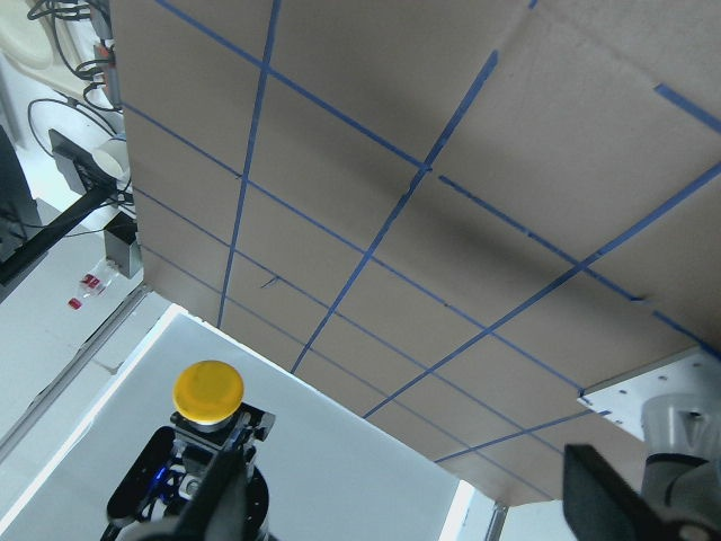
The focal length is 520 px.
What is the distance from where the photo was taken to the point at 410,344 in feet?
3.39

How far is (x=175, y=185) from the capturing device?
96.5cm

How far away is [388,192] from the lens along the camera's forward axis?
734 millimetres

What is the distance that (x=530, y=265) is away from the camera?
0.72 metres

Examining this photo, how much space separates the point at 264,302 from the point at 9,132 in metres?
0.76

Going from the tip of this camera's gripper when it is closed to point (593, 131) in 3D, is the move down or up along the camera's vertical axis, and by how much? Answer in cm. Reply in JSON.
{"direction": "up", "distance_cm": 20.1}

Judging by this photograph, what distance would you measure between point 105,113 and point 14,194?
275mm

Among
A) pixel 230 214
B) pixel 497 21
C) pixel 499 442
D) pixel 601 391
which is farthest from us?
pixel 499 442

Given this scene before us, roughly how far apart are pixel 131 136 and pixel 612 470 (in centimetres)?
94.8

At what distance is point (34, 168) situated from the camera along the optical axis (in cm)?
136.3

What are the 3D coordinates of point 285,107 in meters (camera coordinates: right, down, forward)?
(-0.102, -0.220, 0.698)

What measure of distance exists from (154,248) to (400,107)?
0.81 meters

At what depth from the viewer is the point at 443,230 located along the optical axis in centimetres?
74.2

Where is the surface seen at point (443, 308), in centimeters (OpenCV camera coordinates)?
(13.8, 6.1, 88.8)

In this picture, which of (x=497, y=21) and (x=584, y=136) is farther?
(x=584, y=136)

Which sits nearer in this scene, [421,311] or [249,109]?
[249,109]

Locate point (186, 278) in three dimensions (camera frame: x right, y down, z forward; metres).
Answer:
(-0.427, 0.016, 1.276)

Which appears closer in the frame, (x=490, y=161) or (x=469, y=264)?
(x=490, y=161)

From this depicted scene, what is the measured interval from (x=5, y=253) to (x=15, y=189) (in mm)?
162

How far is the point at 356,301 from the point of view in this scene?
1.00m

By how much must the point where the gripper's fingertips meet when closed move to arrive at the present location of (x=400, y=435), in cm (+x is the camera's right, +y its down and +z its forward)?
(9.4, 38.9, 127.3)

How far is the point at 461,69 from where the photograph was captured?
1.788 feet

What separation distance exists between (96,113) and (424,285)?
2.415 feet

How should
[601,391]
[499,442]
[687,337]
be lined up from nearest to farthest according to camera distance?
[687,337] < [601,391] < [499,442]

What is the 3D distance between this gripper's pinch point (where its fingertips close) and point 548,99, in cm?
46.8

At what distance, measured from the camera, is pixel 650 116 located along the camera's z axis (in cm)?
49.4

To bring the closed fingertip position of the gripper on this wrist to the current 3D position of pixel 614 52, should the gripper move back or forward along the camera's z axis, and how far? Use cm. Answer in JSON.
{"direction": "forward", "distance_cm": 30.5}
